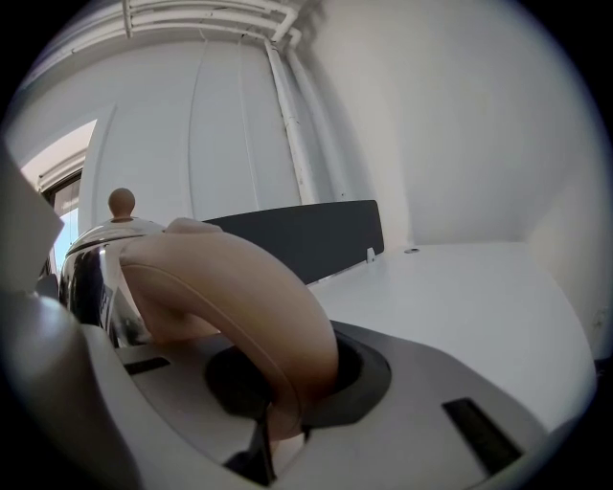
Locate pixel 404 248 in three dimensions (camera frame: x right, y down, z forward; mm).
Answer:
(535, 12, 681)

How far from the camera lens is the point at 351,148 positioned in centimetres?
89.2

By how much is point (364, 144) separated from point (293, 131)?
1.617 feet

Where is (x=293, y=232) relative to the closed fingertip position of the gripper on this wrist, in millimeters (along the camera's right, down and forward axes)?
(-23, -93, 307)

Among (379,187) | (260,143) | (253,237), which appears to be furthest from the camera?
(379,187)

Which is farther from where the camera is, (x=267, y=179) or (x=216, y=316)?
(x=267, y=179)

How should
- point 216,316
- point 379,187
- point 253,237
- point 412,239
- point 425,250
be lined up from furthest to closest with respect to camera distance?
point 379,187 → point 412,239 → point 425,250 → point 253,237 → point 216,316

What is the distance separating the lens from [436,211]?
590 mm

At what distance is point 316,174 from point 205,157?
21.94 inches

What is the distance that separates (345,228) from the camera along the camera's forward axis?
0.510 m

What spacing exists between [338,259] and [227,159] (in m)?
0.652

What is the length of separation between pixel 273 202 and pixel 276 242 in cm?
35.9

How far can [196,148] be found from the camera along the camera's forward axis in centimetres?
48.6

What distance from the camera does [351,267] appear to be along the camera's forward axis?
535 millimetres

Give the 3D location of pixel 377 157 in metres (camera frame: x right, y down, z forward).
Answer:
(0.462, -0.557, 0.768)

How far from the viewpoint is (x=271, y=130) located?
2.211 feet

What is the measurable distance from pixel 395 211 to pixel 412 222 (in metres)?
0.122

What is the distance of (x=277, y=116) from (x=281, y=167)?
1.207 ft

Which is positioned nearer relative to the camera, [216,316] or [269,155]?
[216,316]

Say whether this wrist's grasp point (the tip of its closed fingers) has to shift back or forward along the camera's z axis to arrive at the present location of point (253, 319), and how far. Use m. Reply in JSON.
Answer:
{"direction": "back", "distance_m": 0.051}

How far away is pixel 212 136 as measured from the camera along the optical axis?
1.696ft

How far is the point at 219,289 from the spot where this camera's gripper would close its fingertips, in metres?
0.068

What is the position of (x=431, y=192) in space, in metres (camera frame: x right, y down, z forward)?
(0.664, -0.279, 0.587)

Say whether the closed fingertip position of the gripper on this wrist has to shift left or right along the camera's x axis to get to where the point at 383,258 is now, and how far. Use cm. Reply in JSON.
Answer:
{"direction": "right", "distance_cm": 35.3}

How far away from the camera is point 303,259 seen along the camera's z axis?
0.429 metres

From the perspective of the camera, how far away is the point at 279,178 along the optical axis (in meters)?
0.695

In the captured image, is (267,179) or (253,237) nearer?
(253,237)
